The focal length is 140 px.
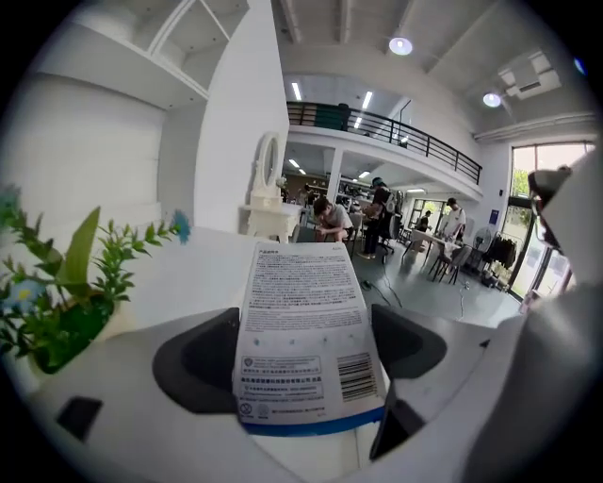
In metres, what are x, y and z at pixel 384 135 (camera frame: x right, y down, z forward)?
(2.308, -3.014, 3.256)

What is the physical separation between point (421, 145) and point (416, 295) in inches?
175.38

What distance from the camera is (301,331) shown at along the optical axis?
82mm

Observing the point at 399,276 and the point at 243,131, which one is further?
the point at 399,276

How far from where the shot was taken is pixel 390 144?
3165 mm

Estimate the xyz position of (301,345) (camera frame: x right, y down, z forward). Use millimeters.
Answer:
(-2, 65, 75)

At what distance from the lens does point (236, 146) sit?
906 millimetres

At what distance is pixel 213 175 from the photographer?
774 mm

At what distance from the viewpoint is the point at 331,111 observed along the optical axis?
10.610ft

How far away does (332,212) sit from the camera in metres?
1.850

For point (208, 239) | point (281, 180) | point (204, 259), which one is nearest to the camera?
point (204, 259)

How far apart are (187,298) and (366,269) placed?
2593 mm

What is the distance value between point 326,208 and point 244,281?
63.31 inches

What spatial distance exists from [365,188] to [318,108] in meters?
2.726

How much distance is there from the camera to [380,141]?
3.185m

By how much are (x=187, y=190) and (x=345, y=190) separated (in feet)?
13.559

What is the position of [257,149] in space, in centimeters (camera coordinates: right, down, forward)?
(-47.7, -90.4, 125.3)

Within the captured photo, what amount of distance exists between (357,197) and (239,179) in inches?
141.85

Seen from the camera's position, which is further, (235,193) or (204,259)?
(235,193)

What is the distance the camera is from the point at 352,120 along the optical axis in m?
3.314

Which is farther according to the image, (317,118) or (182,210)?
(317,118)

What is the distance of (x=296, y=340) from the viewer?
0.255 ft

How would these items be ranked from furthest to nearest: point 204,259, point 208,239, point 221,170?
1. point 221,170
2. point 208,239
3. point 204,259
